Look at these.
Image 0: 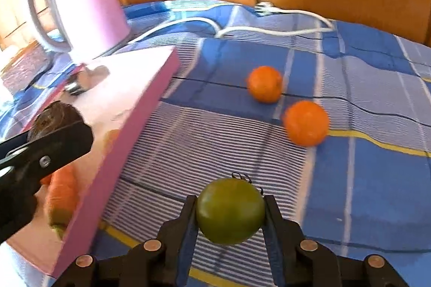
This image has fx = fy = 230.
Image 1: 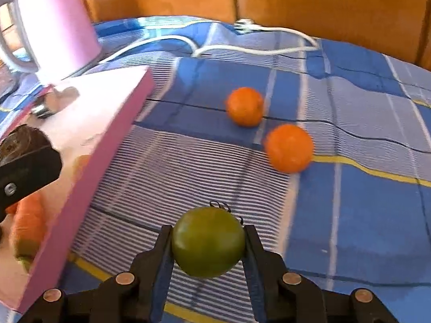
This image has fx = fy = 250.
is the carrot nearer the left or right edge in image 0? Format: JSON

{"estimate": "left"}

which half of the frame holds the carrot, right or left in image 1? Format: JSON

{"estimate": "left"}

